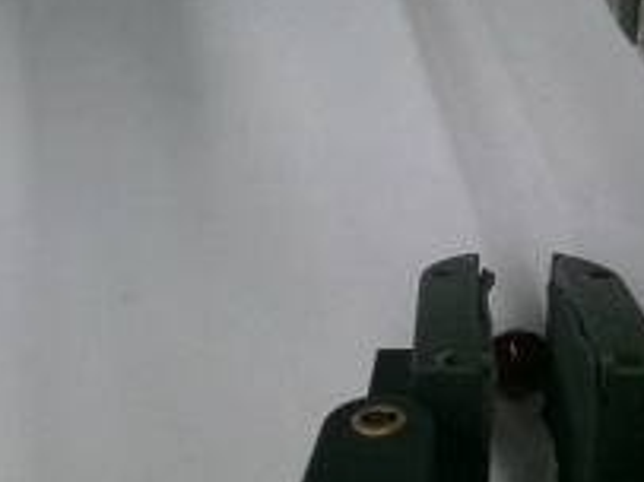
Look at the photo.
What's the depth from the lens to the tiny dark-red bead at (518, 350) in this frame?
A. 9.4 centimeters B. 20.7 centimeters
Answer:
A
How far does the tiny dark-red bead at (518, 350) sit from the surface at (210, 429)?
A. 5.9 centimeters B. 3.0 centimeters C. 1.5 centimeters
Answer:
A
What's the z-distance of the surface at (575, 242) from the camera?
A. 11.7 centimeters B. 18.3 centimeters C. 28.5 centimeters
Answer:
A
